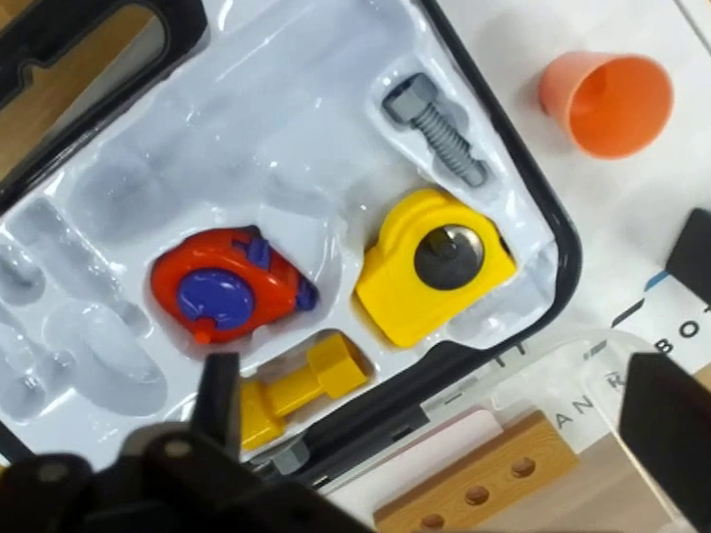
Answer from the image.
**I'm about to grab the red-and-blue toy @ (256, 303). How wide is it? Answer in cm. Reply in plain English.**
The true width of the red-and-blue toy @ (256, 303) is 5.9 cm.

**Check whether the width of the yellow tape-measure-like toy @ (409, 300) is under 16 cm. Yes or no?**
yes

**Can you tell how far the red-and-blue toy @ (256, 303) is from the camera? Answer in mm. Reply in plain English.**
The red-and-blue toy @ (256, 303) sits 309 mm from the camera.

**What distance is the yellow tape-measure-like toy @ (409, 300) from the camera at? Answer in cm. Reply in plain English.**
Seen from the camera, the yellow tape-measure-like toy @ (409, 300) lies at a depth of 29.7 cm.

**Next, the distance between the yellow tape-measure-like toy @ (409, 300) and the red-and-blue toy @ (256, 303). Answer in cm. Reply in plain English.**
The Euclidean distance from the yellow tape-measure-like toy @ (409, 300) to the red-and-blue toy @ (256, 303) measures 6.6 cm.

